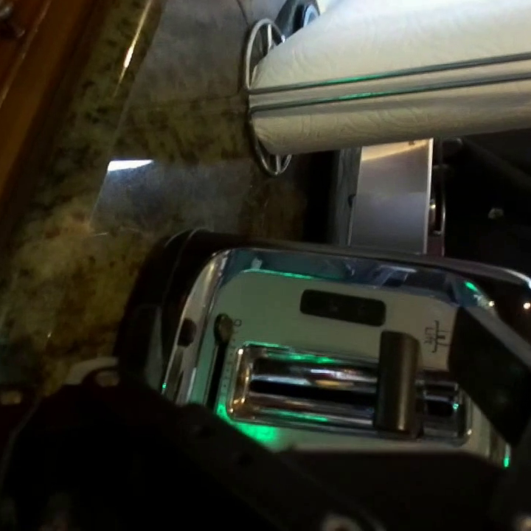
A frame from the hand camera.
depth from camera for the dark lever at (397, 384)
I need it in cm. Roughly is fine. Maybe 20 cm.
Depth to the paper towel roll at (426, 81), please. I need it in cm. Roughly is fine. 36 cm, roughly.
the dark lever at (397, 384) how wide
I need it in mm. My estimate is 14 mm.
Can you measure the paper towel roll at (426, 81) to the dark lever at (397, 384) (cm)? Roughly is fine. My estimate is 24 cm.
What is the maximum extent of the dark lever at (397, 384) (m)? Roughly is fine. About 0.04 m, I think.
